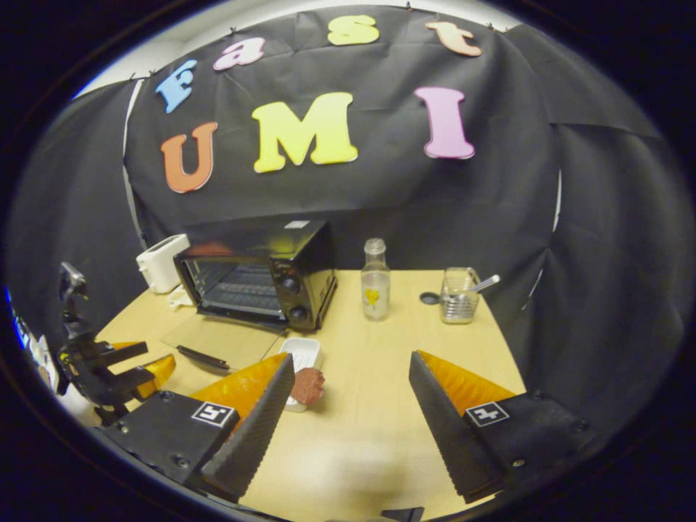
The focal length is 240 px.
Which object, pixel (175, 340) or pixel (479, 251), has more distance to the camera? Answer in a sentence.
=> It would be pixel (479, 251).
checking depth order, pixel (368, 148) or pixel (386, 351) nearer the camera? Tell me briefly.
=> Pixel (386, 351).
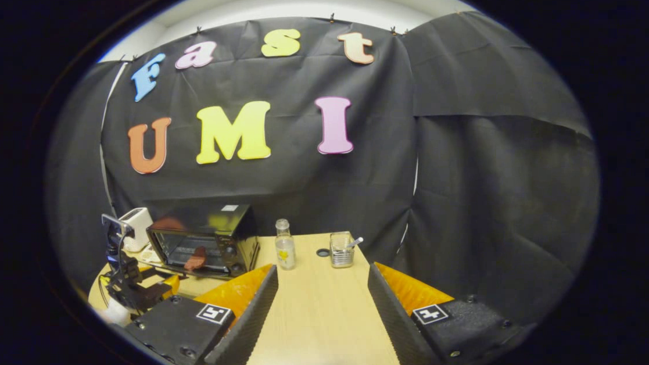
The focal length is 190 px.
checking depth order, pixel (204, 299) or pixel (323, 201) nearer the camera? Tell me briefly.
=> Pixel (204, 299).
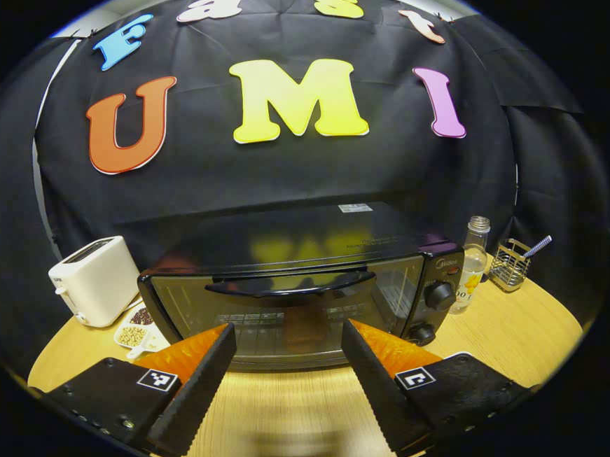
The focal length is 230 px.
checking depth order, pixel (285, 391) or pixel (211, 120) nearer the camera? Tell me briefly.
=> Pixel (285, 391).
